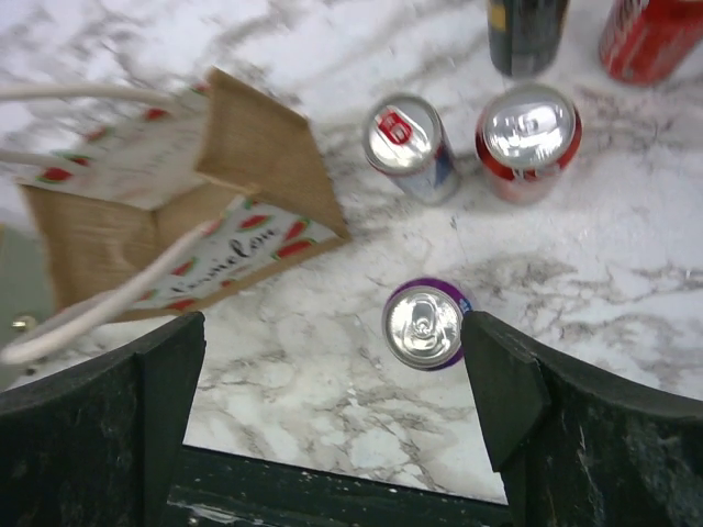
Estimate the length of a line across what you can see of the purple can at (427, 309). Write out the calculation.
Physical size ~ 6.2 cm
Endpoints: (415, 368), (435, 278)
Size in pixels = sqrt((435 - 415)**2 + (368 - 278)**2) = 92 px
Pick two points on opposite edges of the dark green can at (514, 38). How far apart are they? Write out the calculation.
Physical size ~ 5.2 cm
Endpoints: (489, 38), (560, 38)
Size in pixels = 560 - 489 = 71 px
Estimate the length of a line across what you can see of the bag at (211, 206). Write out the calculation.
Physical size ~ 25.6 cm
Endpoints: (37, 222), (334, 196)
Size in pixels = sqrt((334 - 37)**2 + (222 - 196)**2) = 298 px
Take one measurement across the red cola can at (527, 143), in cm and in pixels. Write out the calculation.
Physical size ~ 6.2 cm
Endpoints: (483, 114), (564, 168)
Size in pixels = sqrt((564 - 483)**2 + (168 - 114)**2) = 97 px
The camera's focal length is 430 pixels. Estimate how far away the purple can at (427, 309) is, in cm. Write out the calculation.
Distance = focal length * physical size / size in pixels = 430 * 6.2 / 92 = 29.0 cm
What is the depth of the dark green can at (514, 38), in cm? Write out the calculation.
Distance = focal length * physical size / size in pixels = 430 * 5.2 / 71 = 31.5 cm
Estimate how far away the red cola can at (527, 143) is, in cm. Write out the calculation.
Distance = focal length * physical size / size in pixels = 430 * 6.2 / 97 = 27.5 cm
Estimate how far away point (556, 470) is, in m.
0.08
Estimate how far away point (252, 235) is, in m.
0.35
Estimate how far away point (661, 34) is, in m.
0.27
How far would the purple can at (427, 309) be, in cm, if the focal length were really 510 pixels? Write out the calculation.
Distance = focal length * physical size / size in pixels = 510 * 6.2 / 92 = 34.4 cm
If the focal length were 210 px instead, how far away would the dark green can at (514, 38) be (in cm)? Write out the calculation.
Distance = focal length * physical size / size in pixels = 210 * 5.2 / 71 = 15.4 cm
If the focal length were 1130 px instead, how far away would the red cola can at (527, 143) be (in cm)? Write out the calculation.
Distance = focal length * physical size / size in pixels = 1130 * 6.2 / 97 = 72.2 cm
